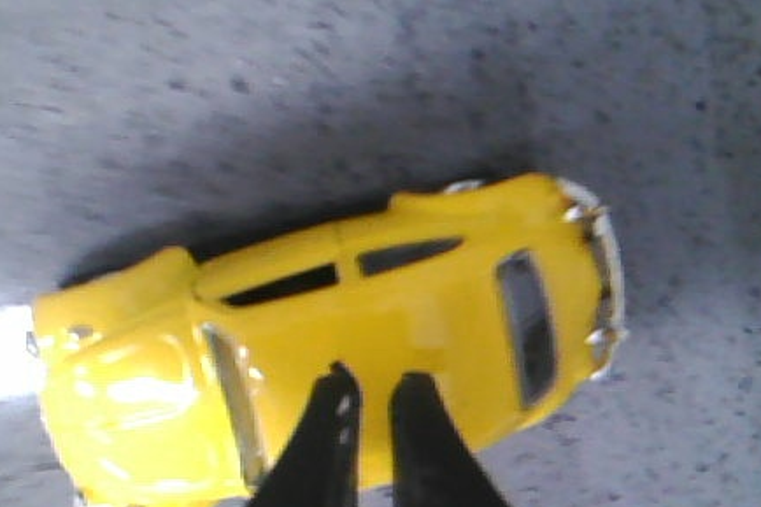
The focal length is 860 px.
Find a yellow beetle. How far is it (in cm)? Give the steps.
Position in the image: (181, 364)
Edges: (43, 420), (621, 283)
Span in the image = sqrt((621 - 43)**2 + (420 - 283)**2) = 594 px
Actual span ~ 10.1 cm
Distance = focal length * actual span / span in the image = 860 * 10.1 / 594 = 14.6 cm
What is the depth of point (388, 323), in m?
0.13
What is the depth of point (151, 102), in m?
0.16
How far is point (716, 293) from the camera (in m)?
0.18
